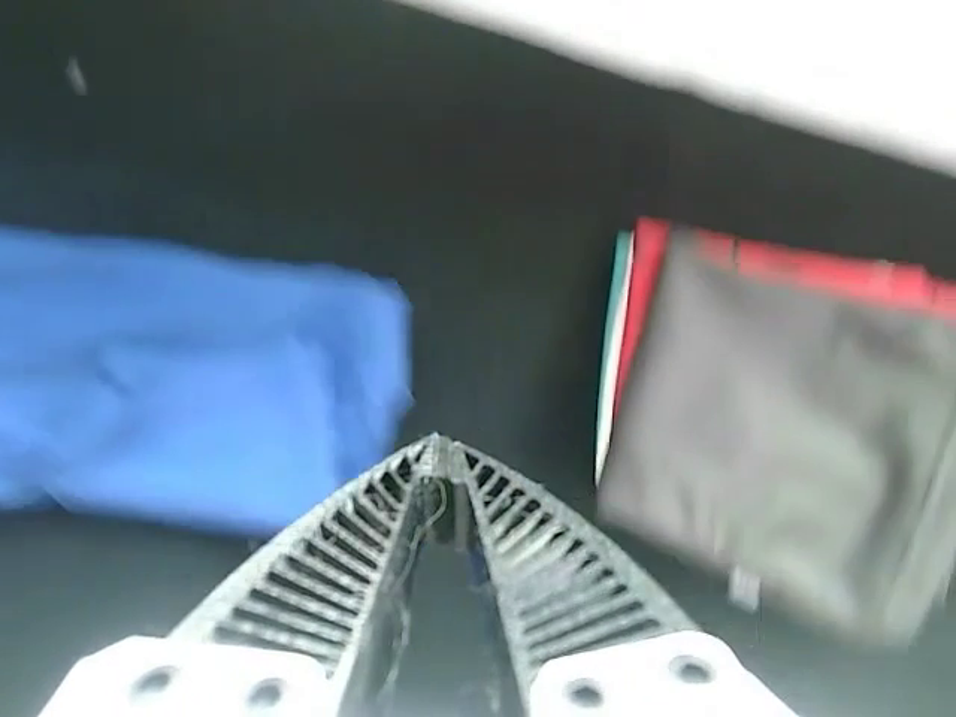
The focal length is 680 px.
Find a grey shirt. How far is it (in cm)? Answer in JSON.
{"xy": [792, 404], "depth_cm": 34.2}
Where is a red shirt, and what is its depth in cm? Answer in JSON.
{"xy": [807, 266], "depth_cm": 36.5}
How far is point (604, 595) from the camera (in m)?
0.090
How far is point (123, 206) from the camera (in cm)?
38.2
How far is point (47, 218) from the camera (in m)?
0.375
